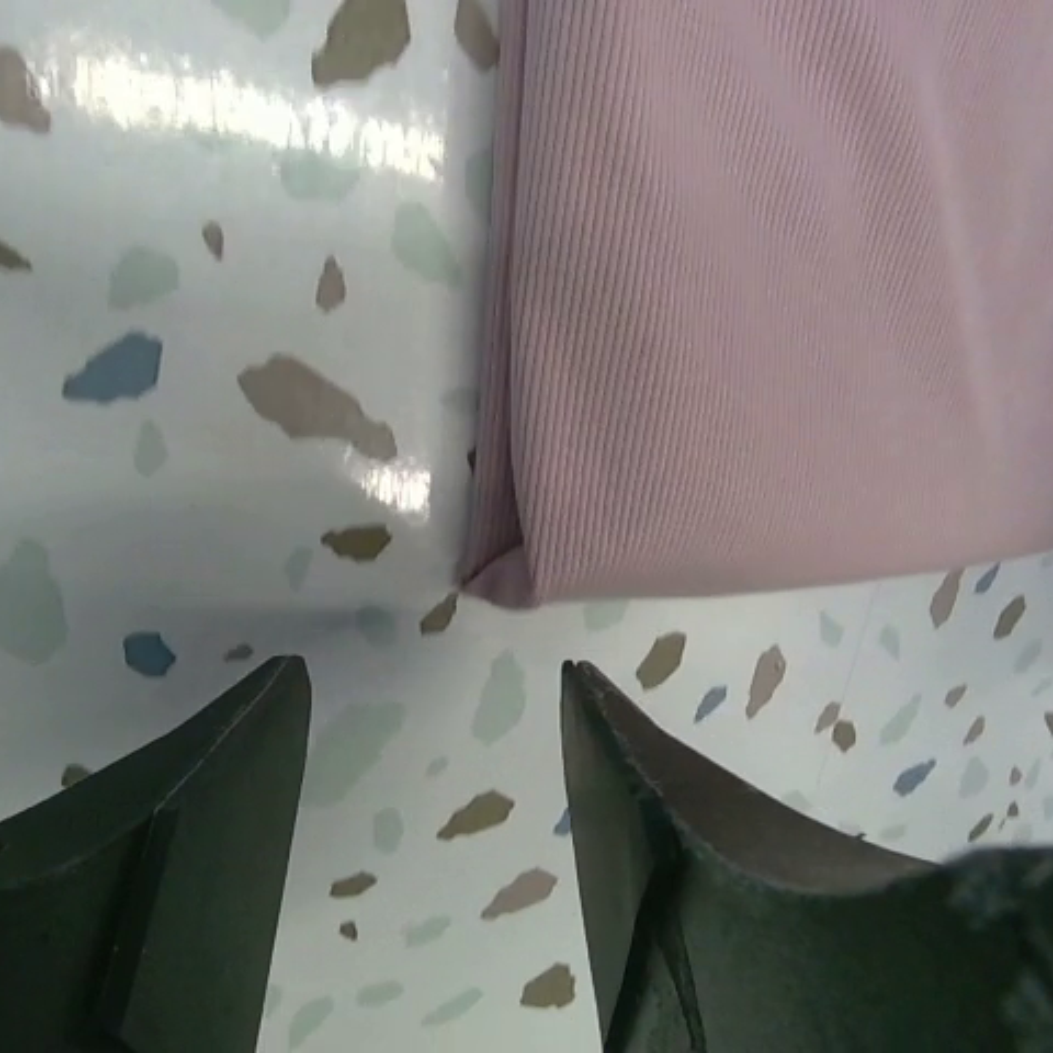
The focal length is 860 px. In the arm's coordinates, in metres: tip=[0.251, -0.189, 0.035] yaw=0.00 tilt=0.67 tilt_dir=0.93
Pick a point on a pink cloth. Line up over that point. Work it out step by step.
Pink cloth: pixel (828, 253)
Spot straight below the gripper: (383, 623)
Offset right in the image ~ 0.091 m
Offset up in the image ~ 0.070 m
Image right, in the arm's axes = (cos(yaw), sin(yaw)) = (cos(0.00), sin(0.00)) = (1.000, 0.000)
Image up, in the arm's axes = (-sin(yaw), cos(yaw)) = (0.000, 1.000)
Move = offset right * image right + offset up * image up = 0.091 * (1.000, 0.000) + 0.070 * (0.000, 1.000) = (0.091, 0.070) m
Target = tip + move = (0.251, -0.189) + (0.091, 0.070) = (0.342, -0.119) m
Length of the move = sqrt(0.091**2 + 0.070**2) = 0.115 m
Lined up to begin with (within 0.02 m)? 0.115 >= 0.02, so no
